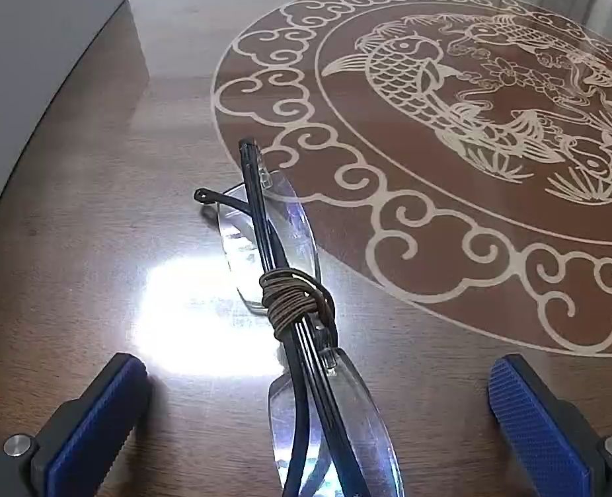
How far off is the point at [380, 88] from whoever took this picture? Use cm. approximately 19.6 centimetres
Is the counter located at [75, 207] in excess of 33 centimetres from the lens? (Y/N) N
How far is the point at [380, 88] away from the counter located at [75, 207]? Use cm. approximately 15.8 centimetres
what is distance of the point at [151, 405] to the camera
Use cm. approximately 11.1 centimetres
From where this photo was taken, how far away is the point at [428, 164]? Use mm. approximately 165 millimetres
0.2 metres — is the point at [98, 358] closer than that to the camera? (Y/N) Y
